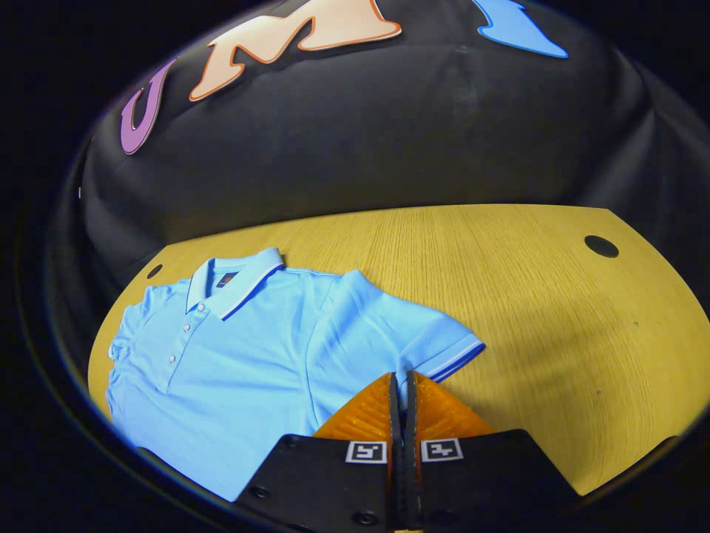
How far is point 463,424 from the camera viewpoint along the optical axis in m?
0.070

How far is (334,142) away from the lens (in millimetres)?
309

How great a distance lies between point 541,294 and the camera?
17.0cm

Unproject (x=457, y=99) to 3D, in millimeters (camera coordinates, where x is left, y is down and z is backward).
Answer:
(-123, -268, -227)

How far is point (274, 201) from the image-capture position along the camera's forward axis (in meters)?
0.399

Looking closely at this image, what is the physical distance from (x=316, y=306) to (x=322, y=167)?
24.7 cm

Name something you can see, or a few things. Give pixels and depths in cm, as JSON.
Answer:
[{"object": "sleeve", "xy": [403, 341], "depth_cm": 16.4}]

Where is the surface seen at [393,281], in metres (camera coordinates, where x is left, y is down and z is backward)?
(-0.038, 0.017, -0.233)

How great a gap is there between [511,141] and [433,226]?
20.6 cm

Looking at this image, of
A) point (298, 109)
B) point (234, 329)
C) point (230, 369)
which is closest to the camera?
point (230, 369)

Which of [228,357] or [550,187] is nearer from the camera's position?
[228,357]

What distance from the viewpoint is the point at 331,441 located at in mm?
63

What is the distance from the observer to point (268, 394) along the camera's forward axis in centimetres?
15.5

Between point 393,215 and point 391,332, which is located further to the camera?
point 393,215

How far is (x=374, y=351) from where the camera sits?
0.171 meters

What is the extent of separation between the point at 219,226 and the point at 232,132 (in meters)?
0.233

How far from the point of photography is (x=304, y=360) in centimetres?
17.8

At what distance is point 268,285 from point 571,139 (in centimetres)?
52.8
